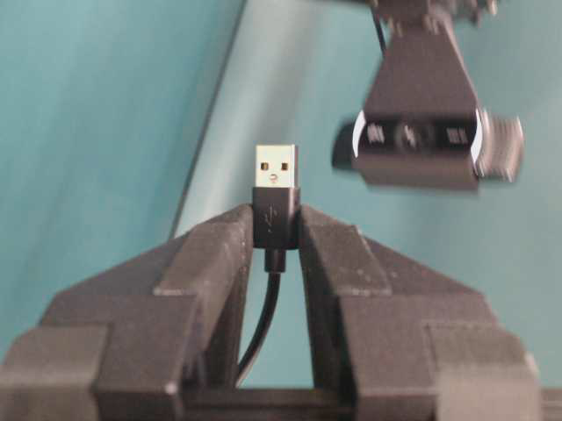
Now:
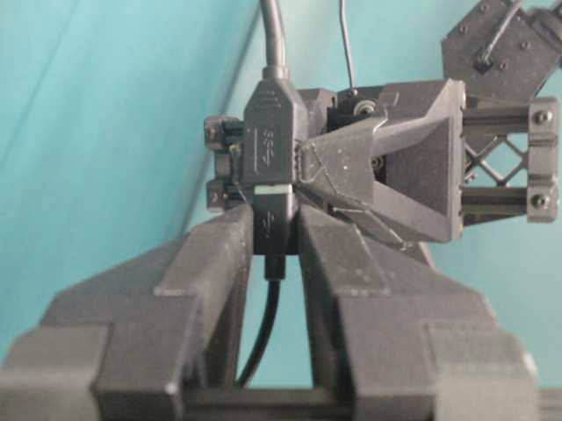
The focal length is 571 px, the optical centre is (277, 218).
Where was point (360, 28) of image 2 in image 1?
out of view
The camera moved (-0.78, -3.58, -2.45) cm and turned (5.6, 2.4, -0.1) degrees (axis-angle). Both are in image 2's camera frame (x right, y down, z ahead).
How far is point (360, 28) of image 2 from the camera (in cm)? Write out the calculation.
Same point in image 1: out of view, so can't triangulate
Depth by eye ≈ 50.7 cm
